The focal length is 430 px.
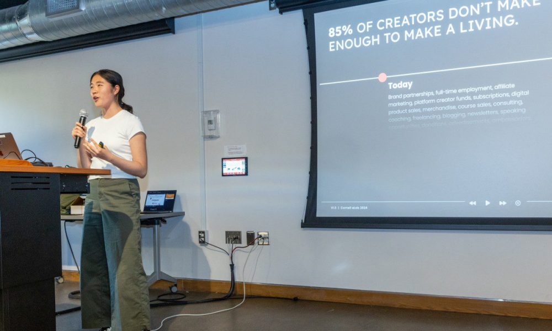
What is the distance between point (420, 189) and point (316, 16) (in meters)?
1.56

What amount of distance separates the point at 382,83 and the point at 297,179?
97 centimetres

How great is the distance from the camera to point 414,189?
10.1 feet

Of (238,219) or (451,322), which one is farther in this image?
(238,219)

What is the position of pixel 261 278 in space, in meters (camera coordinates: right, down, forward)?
(-0.12, 0.93, 3.54)

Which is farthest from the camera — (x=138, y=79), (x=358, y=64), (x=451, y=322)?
(x=138, y=79)

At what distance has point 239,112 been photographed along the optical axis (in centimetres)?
367

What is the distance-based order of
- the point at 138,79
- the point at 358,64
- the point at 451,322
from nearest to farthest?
the point at 451,322 < the point at 358,64 < the point at 138,79

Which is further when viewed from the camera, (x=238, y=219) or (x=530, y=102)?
(x=238, y=219)

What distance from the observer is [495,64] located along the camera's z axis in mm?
2914

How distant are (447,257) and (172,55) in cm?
284

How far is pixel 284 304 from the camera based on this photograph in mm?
3275

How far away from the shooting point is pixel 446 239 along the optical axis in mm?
3027

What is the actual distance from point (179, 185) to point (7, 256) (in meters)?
2.23

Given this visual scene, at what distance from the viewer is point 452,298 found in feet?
9.84

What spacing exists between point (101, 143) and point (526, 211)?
2.59 m

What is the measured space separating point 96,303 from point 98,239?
36 centimetres

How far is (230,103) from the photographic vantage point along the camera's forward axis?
3701mm

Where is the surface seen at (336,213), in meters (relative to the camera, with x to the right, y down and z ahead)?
(0.46, 0.36, 3.29)

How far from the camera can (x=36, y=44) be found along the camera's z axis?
4.35m

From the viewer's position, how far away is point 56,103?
4359 mm

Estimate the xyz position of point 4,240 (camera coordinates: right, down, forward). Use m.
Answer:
(-1.02, 0.28, 1.64)
